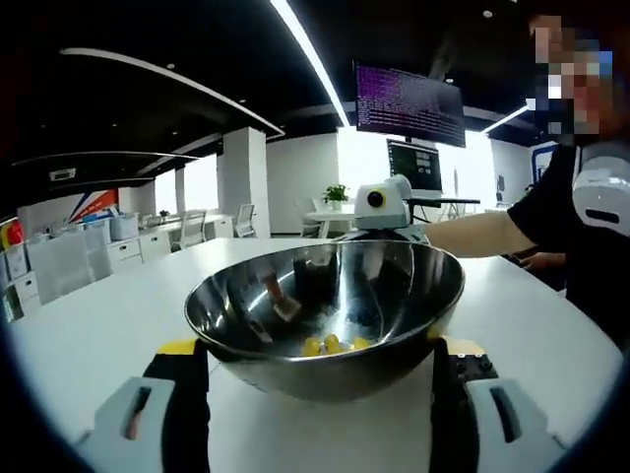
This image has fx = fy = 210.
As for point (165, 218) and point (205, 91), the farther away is point (165, 218).
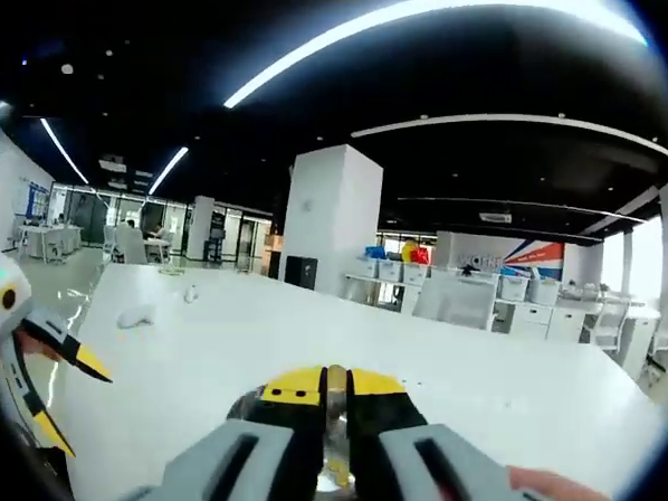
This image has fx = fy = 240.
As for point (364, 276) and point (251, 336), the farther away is point (364, 276).
